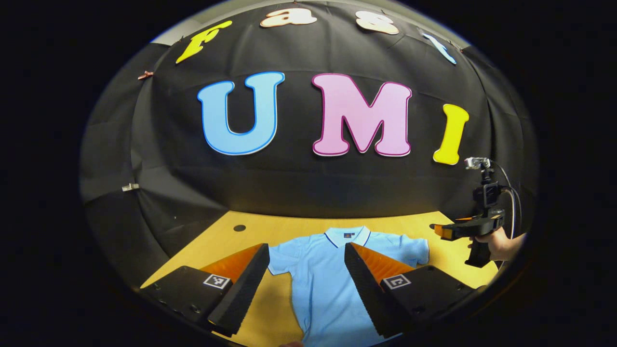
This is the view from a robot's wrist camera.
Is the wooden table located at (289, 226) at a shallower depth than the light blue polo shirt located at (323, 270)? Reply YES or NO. NO.
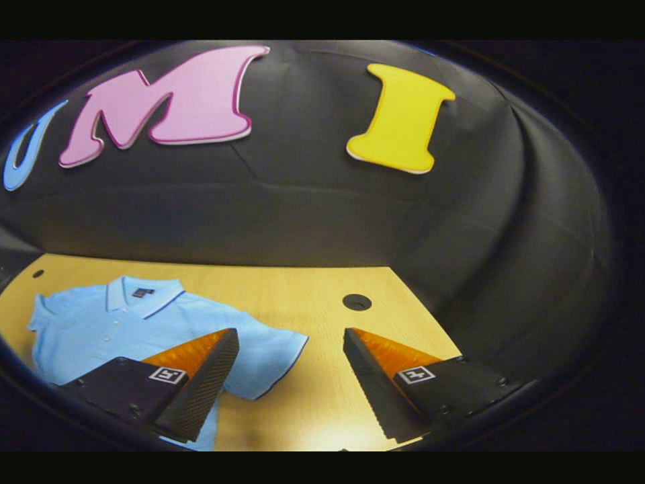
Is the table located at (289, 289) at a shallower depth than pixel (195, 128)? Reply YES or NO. NO.
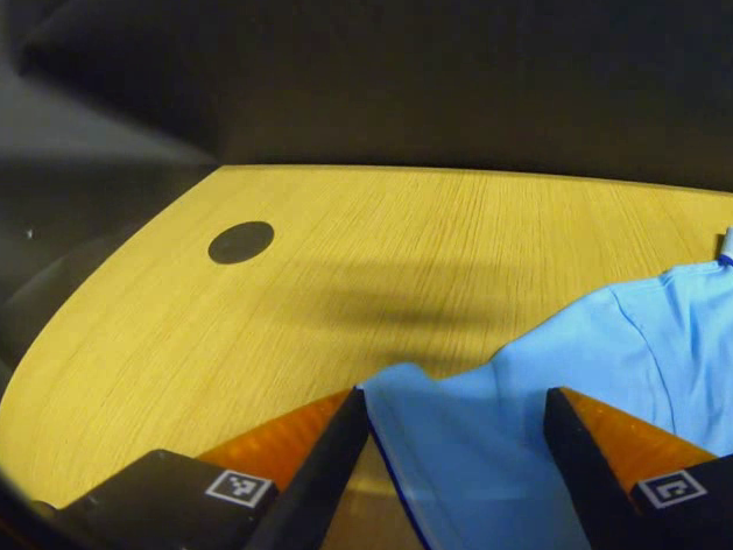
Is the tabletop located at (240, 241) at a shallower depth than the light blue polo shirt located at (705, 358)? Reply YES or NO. NO.
